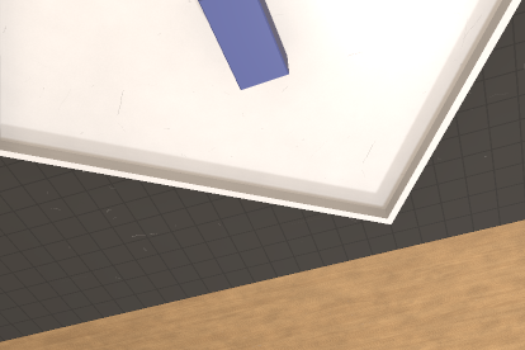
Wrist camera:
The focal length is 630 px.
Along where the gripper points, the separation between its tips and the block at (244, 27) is 8.1 inches.
